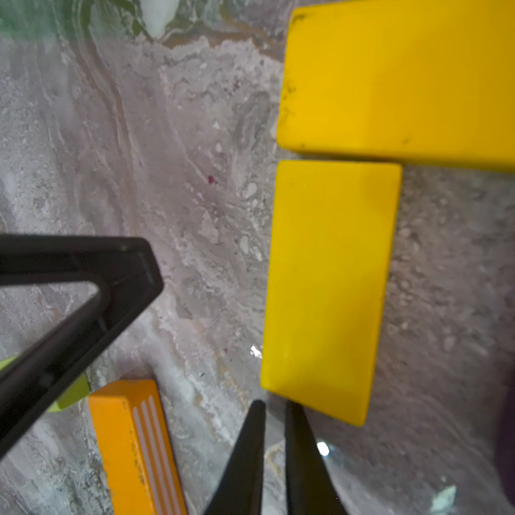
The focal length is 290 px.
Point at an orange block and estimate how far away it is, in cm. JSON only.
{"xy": [127, 408], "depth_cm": 11.3}
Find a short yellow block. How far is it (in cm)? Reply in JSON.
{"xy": [336, 201], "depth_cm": 6.9}
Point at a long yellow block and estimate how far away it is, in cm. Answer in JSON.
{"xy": [501, 84], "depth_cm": 5.3}
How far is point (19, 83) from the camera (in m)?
0.14
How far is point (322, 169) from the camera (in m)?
0.07
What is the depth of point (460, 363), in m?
0.07
